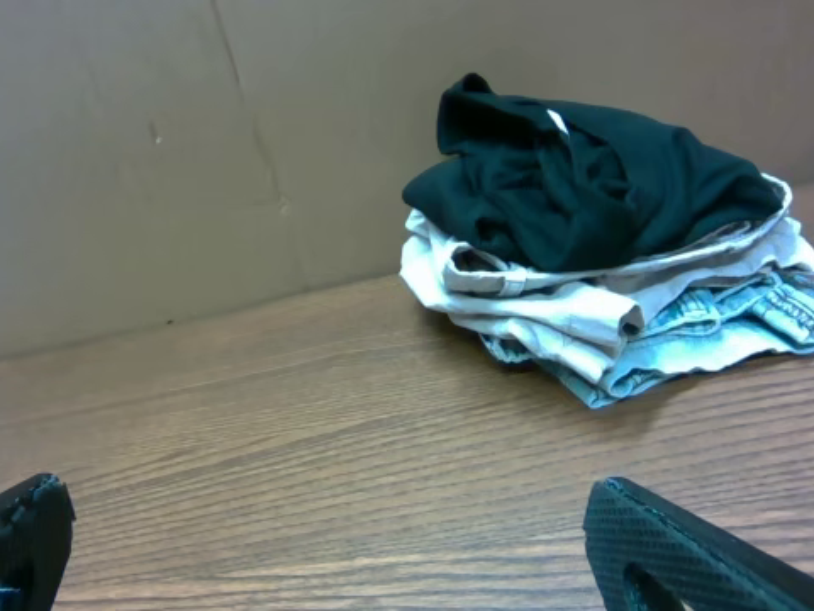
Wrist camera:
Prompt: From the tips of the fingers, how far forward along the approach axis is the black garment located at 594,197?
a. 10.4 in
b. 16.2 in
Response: a.

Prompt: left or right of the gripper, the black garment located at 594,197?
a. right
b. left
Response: a.

